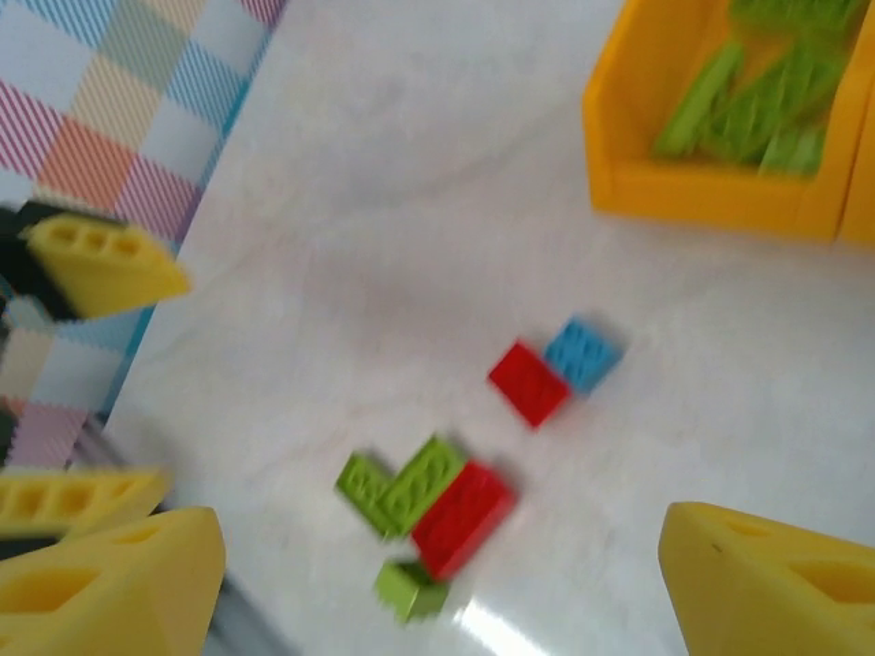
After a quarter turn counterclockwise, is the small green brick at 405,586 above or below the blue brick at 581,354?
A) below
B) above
A) below

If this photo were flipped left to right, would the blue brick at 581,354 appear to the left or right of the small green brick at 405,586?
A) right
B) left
B) left

